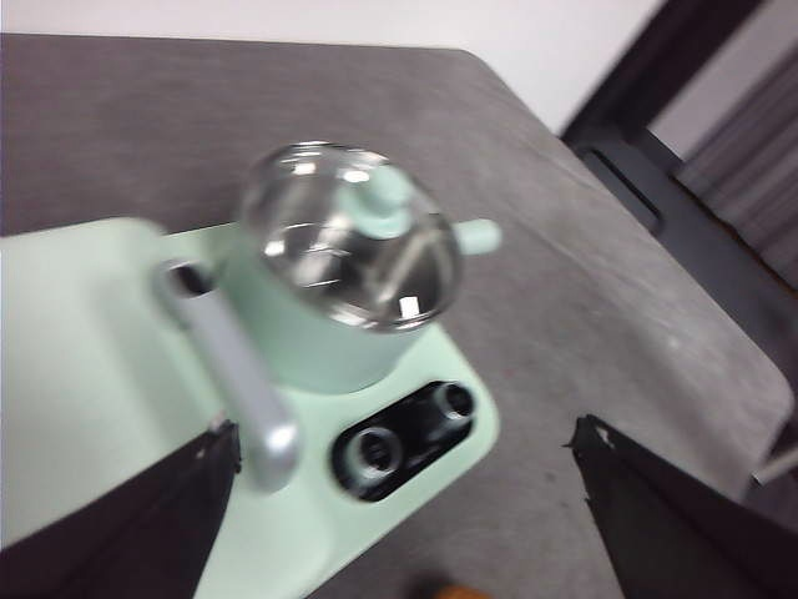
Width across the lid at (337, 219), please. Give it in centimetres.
10.6 centimetres
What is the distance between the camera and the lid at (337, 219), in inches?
14.4 inches
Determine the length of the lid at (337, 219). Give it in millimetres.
151 millimetres
